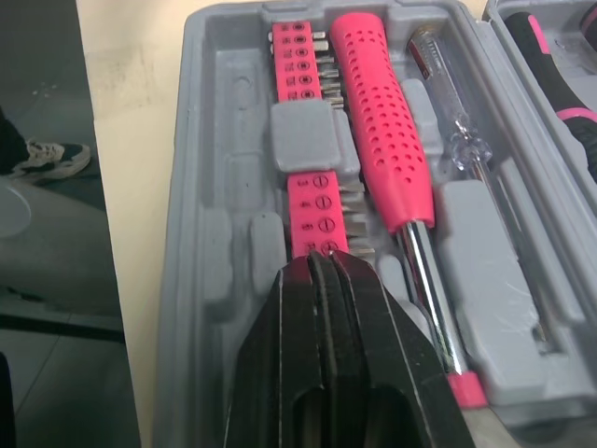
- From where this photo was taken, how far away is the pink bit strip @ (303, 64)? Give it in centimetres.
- 14.2 centimetres
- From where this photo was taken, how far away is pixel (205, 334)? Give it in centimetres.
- 9.6 centimetres
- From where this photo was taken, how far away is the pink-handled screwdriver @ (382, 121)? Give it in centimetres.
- 12.4 centimetres
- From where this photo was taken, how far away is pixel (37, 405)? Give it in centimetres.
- 72.8 centimetres
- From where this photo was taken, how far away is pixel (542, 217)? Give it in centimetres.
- 11.2 centimetres
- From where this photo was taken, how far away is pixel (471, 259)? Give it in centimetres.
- 10.7 centimetres
